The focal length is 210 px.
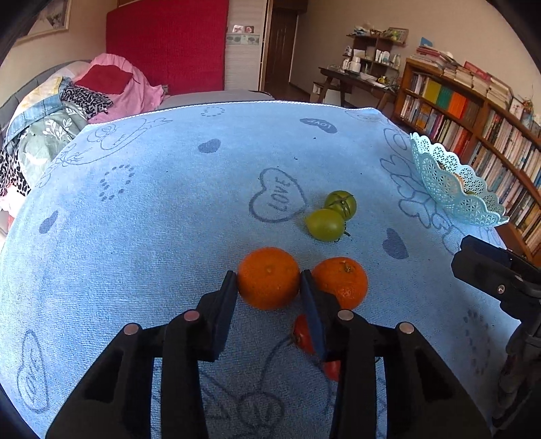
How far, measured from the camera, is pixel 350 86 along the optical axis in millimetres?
2207

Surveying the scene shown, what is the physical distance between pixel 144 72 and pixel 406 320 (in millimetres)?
3237

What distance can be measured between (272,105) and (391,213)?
1.180 feet

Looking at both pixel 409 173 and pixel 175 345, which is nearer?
pixel 175 345

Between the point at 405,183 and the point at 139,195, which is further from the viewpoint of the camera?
the point at 405,183

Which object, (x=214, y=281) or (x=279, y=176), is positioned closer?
(x=214, y=281)

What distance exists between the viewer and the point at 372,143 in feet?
1.055

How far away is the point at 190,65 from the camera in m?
2.013

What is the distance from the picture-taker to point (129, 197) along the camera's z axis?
17.7 centimetres

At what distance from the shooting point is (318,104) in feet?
1.548

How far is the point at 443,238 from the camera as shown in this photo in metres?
0.185

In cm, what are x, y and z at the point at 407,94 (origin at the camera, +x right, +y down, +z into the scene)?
(118.2, -109.3, 121.3)

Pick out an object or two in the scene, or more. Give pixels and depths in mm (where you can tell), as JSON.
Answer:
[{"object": "blue towel", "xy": [169, 220], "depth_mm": 166}, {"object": "bookshelf", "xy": [473, 111]}, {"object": "red tomato", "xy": [302, 336], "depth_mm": 102}]

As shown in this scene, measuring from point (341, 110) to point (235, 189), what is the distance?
0.418 meters

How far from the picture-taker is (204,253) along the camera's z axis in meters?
0.150

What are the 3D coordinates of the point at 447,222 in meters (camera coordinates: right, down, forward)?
(0.242, -0.001, 0.204)

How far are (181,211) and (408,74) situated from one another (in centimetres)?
197.7

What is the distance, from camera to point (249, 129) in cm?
30.2
